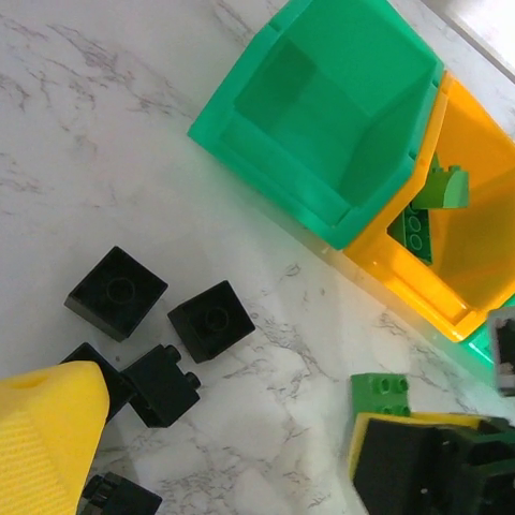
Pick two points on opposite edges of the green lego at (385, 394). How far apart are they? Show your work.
Physical span ≈ 3.8 cm
Edge pixels: (351, 396), (407, 393)
Span in pixels = √((407 - 351)² + (396 - 393)²) = 56 px
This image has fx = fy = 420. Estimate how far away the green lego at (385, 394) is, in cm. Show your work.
Distance from the camera = focal length × physical span / span in pixels = 420 × 3.8 / 56 = 28.5 cm
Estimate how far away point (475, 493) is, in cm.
15.9
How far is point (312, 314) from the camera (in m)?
0.283
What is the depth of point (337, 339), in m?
0.289
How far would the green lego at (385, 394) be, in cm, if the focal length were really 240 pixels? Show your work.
Distance from the camera = focal length × physical span / span in pixels = 240 × 3.8 / 56 = 16.3 cm
